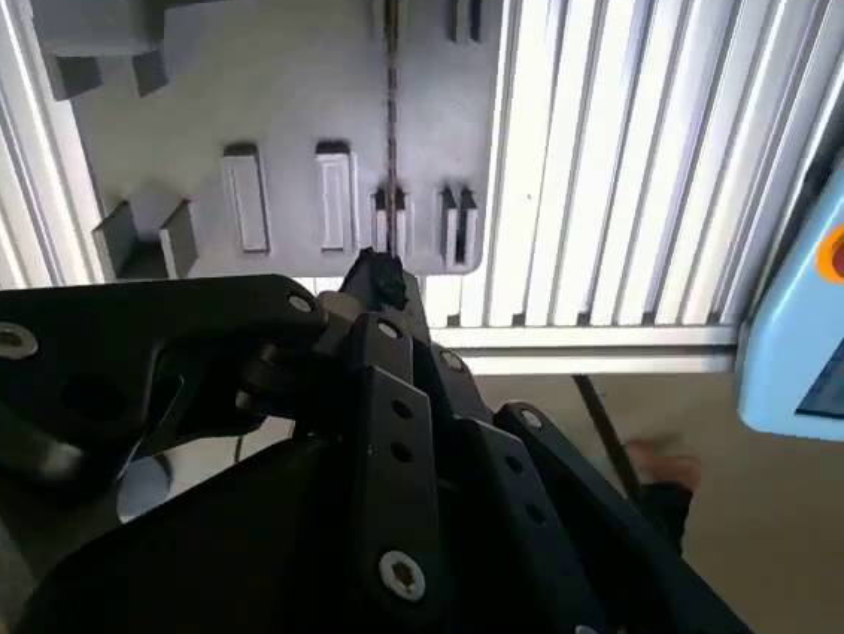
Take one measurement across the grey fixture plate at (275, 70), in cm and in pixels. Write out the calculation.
True size: about 20.8 cm
Edge pixels: (76, 115), (491, 115)
Size in pixels = 491 - 76 = 415 px
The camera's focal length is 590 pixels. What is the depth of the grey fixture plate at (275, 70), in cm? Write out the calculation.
Distance from the camera = focal length * true size / size in pixels = 590 * 20.8 / 415 = 29.6 cm
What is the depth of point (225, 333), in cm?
9.4
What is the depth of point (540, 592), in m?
0.067
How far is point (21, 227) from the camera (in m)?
0.334
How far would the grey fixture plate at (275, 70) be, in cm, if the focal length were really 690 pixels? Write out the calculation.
Distance from the camera = focal length * true size / size in pixels = 690 * 20.8 / 415 = 34.6 cm
